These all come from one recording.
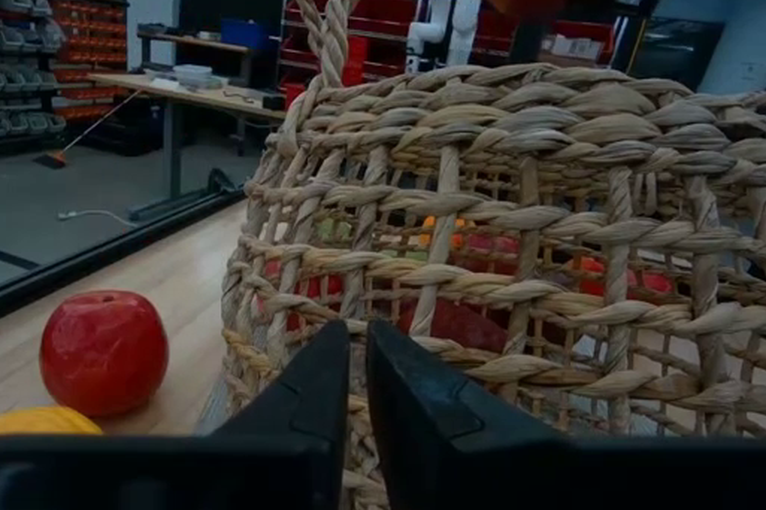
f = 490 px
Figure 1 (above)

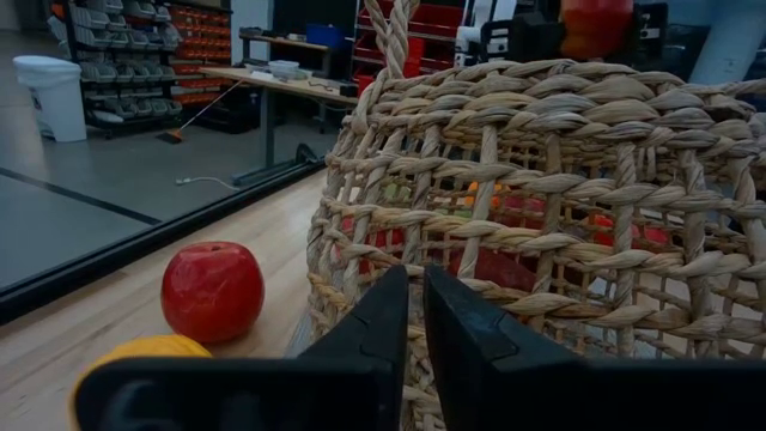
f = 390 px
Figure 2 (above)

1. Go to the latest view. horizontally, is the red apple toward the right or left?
left
